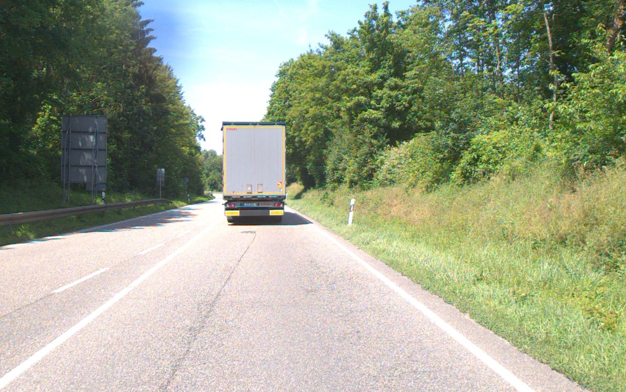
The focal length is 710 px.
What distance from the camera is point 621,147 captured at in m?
16.6

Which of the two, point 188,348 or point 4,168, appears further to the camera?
point 4,168

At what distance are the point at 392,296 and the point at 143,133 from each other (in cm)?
5500

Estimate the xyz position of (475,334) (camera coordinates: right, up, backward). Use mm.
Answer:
(1729, -1402, -7635)

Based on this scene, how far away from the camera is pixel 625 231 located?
442 inches

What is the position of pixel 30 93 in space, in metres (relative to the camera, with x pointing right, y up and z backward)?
(-12.78, 4.42, -31.59)

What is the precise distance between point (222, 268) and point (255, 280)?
2069 millimetres

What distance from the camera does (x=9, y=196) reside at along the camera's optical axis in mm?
30509

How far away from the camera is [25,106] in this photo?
32.0 meters

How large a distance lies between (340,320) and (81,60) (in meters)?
26.7

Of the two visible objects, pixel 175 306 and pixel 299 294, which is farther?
pixel 299 294

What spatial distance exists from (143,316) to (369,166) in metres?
38.2

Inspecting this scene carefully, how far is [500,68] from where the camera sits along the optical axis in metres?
34.0

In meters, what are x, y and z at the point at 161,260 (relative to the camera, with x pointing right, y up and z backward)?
(-3.17, -1.29, -14.76)

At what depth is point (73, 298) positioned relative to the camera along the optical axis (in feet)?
31.9

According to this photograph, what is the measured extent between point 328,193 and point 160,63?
23797 mm

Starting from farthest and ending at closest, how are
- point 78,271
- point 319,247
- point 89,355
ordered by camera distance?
point 319,247 → point 78,271 → point 89,355

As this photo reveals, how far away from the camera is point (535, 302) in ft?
28.9

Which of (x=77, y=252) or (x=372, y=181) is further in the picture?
(x=372, y=181)

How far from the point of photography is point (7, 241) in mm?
20460

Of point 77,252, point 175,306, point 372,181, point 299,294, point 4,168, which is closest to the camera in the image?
point 175,306

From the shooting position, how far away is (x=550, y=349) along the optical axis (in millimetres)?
6736

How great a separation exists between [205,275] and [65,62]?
24888mm
